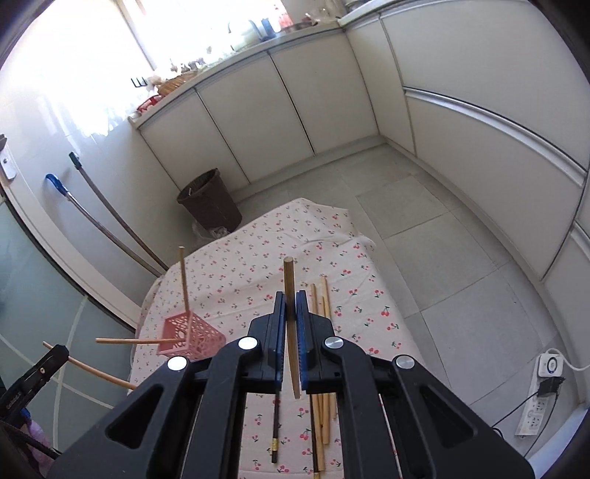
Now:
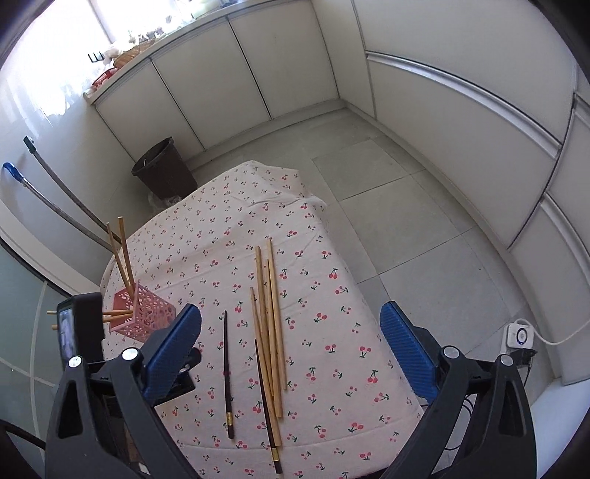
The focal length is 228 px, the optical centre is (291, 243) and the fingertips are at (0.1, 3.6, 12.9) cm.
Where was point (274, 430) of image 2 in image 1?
[319, 455]
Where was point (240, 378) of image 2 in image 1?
[291, 407]
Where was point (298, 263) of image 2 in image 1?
[352, 301]
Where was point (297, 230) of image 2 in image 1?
[351, 270]
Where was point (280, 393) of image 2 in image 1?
[329, 421]
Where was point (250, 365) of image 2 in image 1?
[302, 395]
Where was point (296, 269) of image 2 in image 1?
[350, 306]
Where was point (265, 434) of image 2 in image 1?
[309, 460]
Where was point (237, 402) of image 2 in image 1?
[285, 429]
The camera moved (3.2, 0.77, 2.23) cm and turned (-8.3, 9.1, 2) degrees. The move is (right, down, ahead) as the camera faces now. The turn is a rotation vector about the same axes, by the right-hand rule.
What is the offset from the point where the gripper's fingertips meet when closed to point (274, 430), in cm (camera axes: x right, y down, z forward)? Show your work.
In image 1: (319, 455)
Lens distortion: too large to triangulate
Estimated depth ≈ 21.0 cm
Right of the camera ≈ -2.1 cm
Down from the camera ≈ 23.0 cm
From the fingertips = (right, down, depth) - fingertips = (-2.1, 23.0, 21.0) - (0.1, 3.6, 12.9) = (-2.2, 19.4, 8.1) cm
If I closed now, would that point be between the fingertips? no
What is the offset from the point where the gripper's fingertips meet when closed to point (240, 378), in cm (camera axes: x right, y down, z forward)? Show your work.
In image 1: (291, 407)
Lens distortion: too large to triangulate
Estimated depth ≈ 26.7 cm
Right of the camera ≈ -6.9 cm
Down from the camera ≈ 18.5 cm
From the fingertips = (right, down, depth) - fingertips = (-6.9, 18.5, 26.7) - (0.1, 3.6, 12.9) = (-7.0, 14.9, 13.8) cm
If I closed now, would that point be between the fingertips? no
